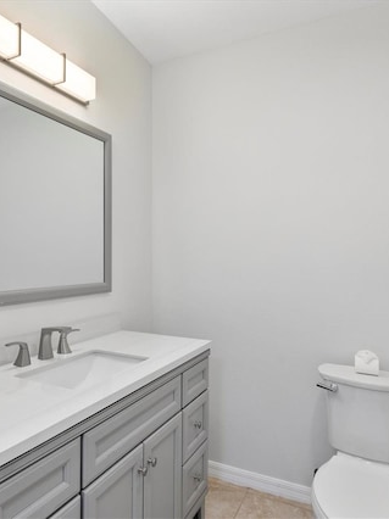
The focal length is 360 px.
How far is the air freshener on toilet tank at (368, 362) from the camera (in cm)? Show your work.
Endpoints: (367, 349), (367, 375)
Real span ≈ 11.9 cm
Span in the image = 375 - 349 = 26 px
Depth = focal length · real span / span in the image = 360 · 11.9 / 26 = 164.8 cm
